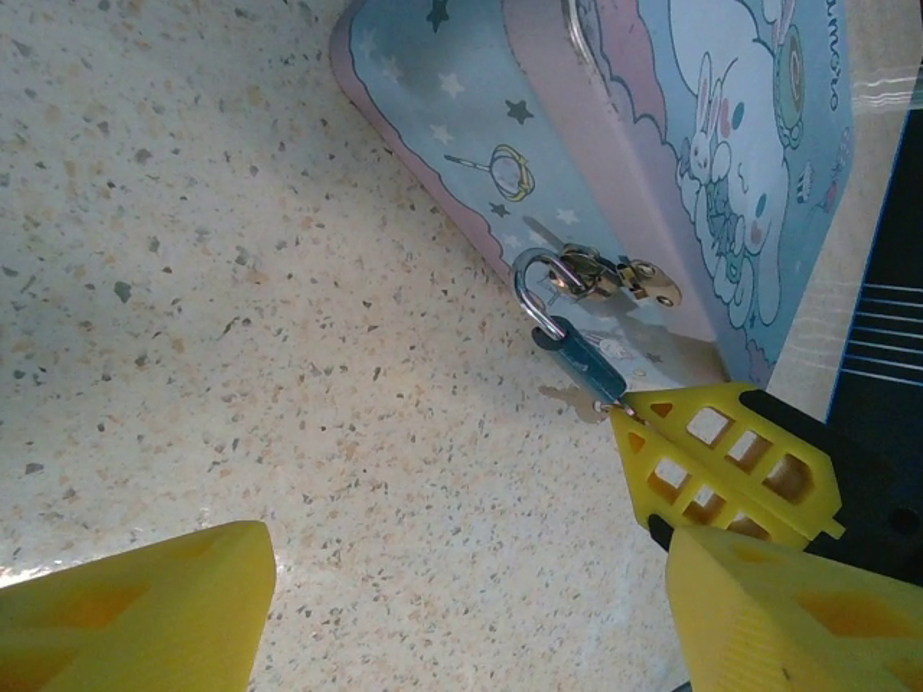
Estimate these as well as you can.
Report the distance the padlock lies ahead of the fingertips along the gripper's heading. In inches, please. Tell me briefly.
That'd be 2.9 in.

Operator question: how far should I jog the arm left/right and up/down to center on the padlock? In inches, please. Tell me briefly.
Jog 0.9 in to the right and 0.2 in up.

